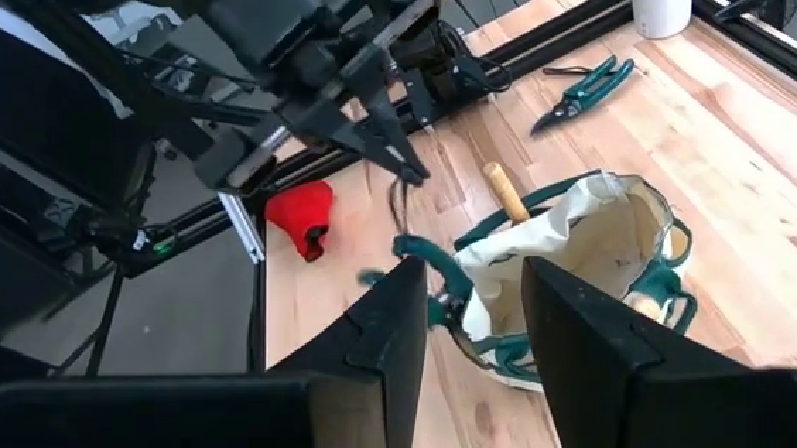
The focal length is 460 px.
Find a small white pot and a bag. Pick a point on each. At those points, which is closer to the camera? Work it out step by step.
Small white pot: pixel (663, 9), depth ≈ 61.7 cm
Bag: pixel (609, 233), depth ≈ 40.6 cm
Depths: 40.6 < 61.7
Closer: bag
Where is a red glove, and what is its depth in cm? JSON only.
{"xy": [298, 207], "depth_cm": 65.7}
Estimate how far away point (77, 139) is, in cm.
258.1
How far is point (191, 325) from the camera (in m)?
1.898
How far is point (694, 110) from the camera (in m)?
0.556
